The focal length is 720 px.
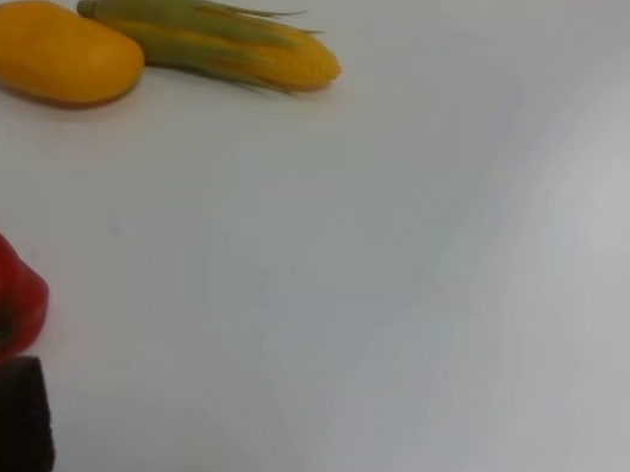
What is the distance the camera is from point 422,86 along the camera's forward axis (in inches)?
19.81

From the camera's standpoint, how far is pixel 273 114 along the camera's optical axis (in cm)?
49.2

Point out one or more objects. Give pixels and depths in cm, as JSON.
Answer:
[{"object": "mango", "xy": [54, 51], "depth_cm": 46.5}]

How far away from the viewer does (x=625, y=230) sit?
16.51 inches

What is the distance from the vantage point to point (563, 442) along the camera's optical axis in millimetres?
344

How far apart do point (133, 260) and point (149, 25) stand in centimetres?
17.0

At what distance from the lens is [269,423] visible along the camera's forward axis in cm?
35.6

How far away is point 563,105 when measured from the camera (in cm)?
48.6

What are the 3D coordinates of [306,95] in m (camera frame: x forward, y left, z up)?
(0.502, 0.006, 0.097)

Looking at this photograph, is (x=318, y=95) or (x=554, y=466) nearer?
(x=554, y=466)

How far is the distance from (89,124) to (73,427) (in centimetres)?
21.6

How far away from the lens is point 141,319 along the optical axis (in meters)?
0.396

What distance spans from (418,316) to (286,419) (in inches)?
3.52

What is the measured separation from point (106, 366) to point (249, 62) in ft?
0.710

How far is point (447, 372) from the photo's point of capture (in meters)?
0.369

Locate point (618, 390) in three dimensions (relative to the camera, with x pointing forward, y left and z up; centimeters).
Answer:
(35.9, -15.1, -7.7)

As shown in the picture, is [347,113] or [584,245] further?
[347,113]
